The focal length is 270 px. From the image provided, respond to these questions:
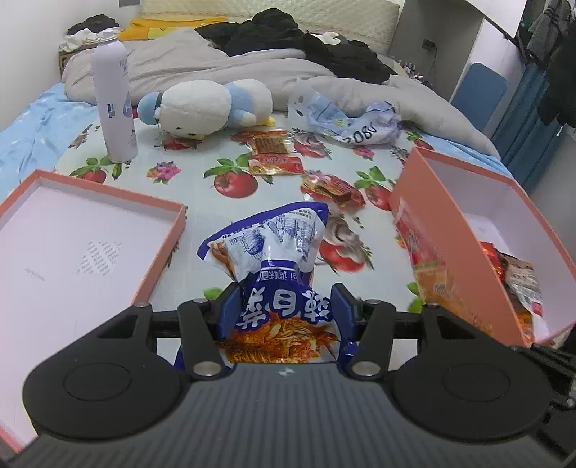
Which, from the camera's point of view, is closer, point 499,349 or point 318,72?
point 499,349

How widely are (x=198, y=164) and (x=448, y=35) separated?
86.23 inches

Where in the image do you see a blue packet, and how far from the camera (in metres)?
(277, 259), 0.155 metres

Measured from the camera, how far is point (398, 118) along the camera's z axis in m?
0.614

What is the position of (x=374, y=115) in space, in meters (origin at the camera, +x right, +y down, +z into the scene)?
(0.199, -0.250, 0.550)

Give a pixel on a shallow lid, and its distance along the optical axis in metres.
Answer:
(107, 196), 0.324 metres

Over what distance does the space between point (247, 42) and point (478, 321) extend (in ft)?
3.159

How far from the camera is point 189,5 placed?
4.037 ft

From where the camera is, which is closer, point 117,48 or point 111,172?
point 117,48

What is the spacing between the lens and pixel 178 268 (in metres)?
0.291

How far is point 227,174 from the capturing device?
1.391 ft

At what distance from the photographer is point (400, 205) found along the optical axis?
0.417m

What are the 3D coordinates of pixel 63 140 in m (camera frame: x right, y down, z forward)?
(-0.482, -0.183, 0.408)

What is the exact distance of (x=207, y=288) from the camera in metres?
0.281

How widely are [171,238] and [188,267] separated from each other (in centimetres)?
3.9

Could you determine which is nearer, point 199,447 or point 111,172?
point 199,447

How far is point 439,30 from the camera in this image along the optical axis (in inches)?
57.70

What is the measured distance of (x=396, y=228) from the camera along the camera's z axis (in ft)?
1.378

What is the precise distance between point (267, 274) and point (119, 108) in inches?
15.01
